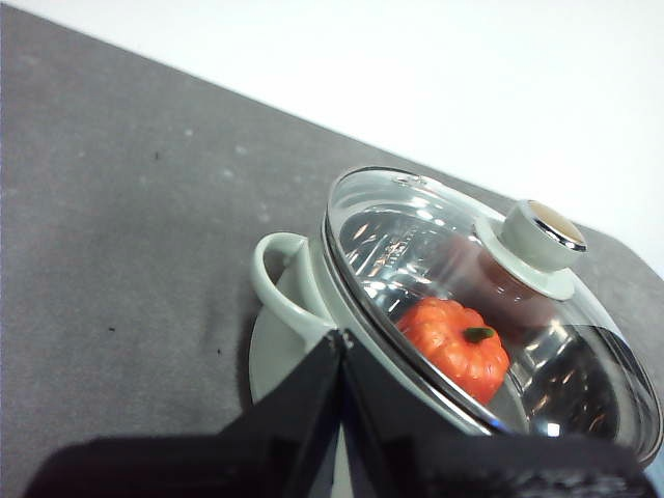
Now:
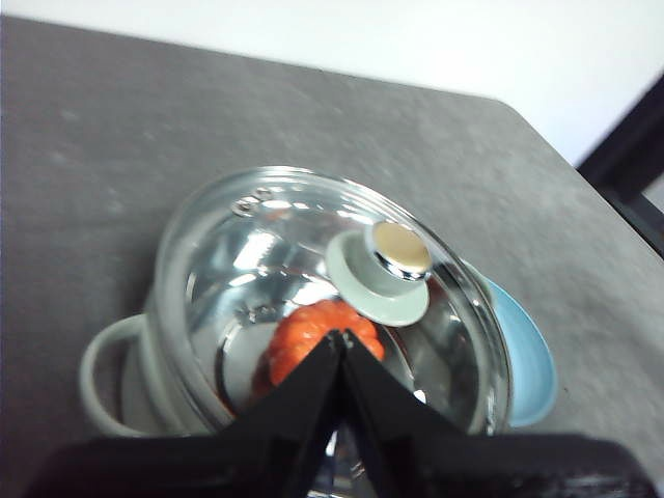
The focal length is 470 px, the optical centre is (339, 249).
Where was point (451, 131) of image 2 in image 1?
hidden
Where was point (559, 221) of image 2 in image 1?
out of view
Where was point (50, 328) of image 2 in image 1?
[194, 283]
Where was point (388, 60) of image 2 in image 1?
[509, 178]
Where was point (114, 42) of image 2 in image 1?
[283, 116]
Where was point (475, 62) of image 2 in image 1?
[595, 196]
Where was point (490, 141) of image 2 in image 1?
[608, 268]
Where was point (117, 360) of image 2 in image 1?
[242, 325]
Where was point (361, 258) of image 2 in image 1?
[517, 224]
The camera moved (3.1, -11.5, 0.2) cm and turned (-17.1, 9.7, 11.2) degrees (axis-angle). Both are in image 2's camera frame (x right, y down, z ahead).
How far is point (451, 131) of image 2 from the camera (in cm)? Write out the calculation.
Match in image 1: hidden, so can't triangulate
Estimated depth ≈ 91.3 cm
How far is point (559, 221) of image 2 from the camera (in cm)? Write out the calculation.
Match in image 1: out of view, so can't triangulate
Estimated depth ≈ 83.3 cm
